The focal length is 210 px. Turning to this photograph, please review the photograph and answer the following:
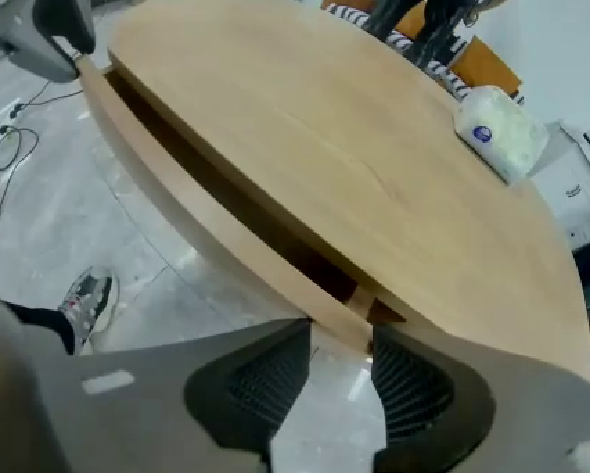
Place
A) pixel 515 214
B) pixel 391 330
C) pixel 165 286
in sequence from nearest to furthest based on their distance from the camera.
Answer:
1. pixel 391 330
2. pixel 515 214
3. pixel 165 286

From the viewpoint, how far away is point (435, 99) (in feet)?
0.824

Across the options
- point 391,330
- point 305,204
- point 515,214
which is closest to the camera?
point 391,330

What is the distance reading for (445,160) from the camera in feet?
0.544

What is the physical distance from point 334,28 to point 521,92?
1.940 meters

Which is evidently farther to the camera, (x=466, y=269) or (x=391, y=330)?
(x=466, y=269)

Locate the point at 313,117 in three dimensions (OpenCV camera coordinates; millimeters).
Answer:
(10, -83, 133)

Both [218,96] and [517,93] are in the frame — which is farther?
[517,93]

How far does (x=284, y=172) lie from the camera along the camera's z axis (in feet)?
0.352

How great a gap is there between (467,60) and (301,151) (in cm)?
181.0

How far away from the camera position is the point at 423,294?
0.318 ft

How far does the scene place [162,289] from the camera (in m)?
0.457

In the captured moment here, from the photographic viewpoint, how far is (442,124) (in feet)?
0.683

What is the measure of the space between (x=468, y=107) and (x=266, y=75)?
0.878 feet

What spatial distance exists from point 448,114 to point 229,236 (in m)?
0.355

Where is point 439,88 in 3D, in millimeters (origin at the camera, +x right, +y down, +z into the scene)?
(292, -316, 308)

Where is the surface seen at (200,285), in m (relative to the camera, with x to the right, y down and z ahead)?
(-0.224, 0.114, 0.487)

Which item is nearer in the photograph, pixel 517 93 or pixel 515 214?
pixel 515 214

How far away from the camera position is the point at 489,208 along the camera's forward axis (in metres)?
0.156

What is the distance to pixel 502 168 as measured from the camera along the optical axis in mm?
190

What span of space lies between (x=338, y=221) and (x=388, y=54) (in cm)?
41.6

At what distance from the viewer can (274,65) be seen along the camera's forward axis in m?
0.152

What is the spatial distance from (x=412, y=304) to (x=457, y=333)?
39 millimetres
